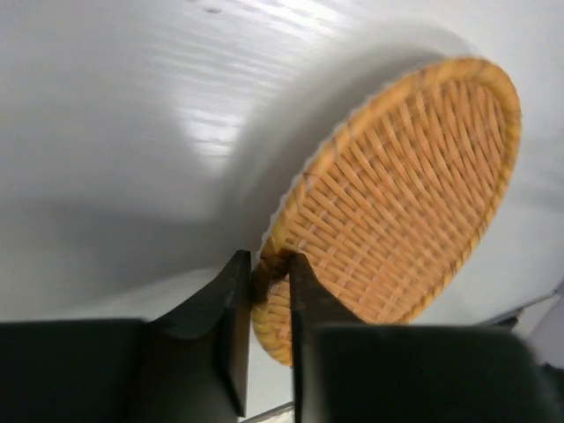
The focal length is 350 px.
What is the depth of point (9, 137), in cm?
8.4
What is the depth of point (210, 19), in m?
0.094
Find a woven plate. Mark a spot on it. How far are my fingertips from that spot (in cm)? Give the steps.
Where the fingertips would meet: pixel (270, 254), depth ≈ 14.9 cm
Woven plate: pixel (405, 194), depth ≈ 16.7 cm
Forward = object depth - fingertip depth = 16.7 - 14.9 = 1.8 cm
Right of the fingertips ≈ 6.5 cm
Down from the fingertips ≈ -2.7 cm
Distance = √(forward² + right² + down²) = √(1.8² + 6.5² + (-2.7)²) = 7.3 cm
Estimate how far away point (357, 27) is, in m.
0.120
